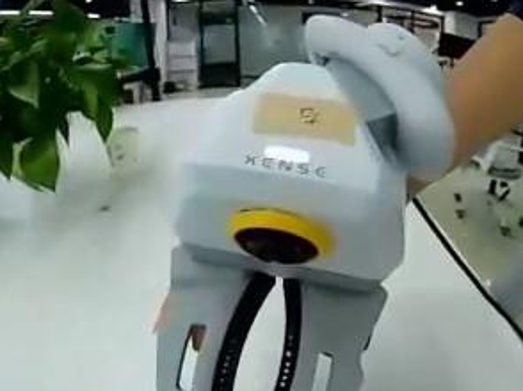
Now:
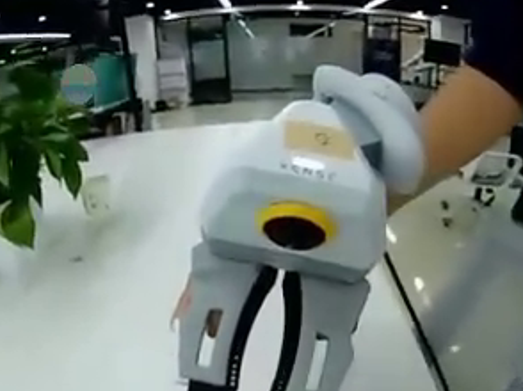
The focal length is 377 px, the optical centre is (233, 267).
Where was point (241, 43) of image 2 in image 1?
[252, 29]
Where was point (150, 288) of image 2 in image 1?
hidden
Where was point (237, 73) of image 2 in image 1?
[247, 59]
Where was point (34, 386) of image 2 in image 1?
[57, 345]
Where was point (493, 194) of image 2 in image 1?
[508, 188]
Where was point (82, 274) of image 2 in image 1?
[110, 225]
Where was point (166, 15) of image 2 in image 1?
out of view
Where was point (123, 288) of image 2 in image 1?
[162, 239]
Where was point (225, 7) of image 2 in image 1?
out of view
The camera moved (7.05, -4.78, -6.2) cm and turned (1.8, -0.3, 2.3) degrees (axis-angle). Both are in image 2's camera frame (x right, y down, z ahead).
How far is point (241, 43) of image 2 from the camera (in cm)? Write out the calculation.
Match in image 1: (252, 29)
Lens distortion: too large to triangulate
Estimated depth ≈ 564.5 cm
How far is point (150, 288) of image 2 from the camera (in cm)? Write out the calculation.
Match in image 1: hidden, so can't triangulate
Estimated depth ≈ 52.3 cm
